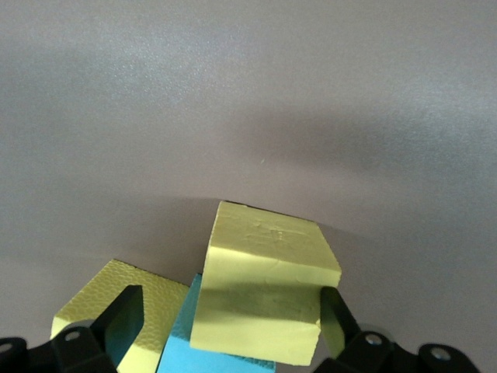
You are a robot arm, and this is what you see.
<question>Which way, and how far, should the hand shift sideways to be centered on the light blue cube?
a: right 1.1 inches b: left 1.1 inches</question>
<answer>b</answer>
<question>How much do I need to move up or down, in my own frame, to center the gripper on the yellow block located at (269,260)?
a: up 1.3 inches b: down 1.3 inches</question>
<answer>a</answer>
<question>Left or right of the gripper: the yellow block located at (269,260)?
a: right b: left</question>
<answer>a</answer>
